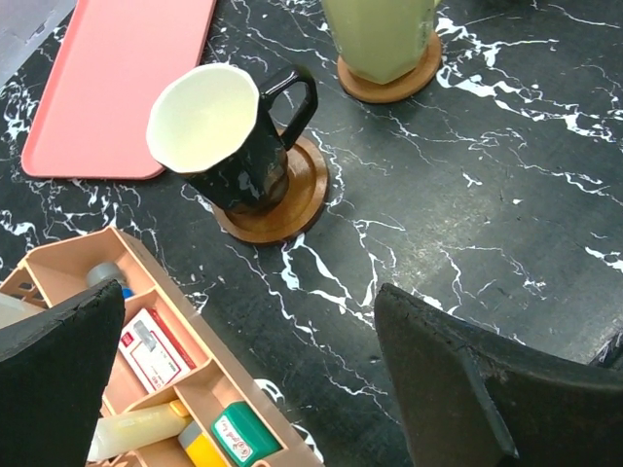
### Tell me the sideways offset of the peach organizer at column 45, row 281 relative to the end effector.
left 16.7 cm

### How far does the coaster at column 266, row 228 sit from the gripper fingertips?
21.6 cm

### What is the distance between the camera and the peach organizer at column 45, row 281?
33.9 cm

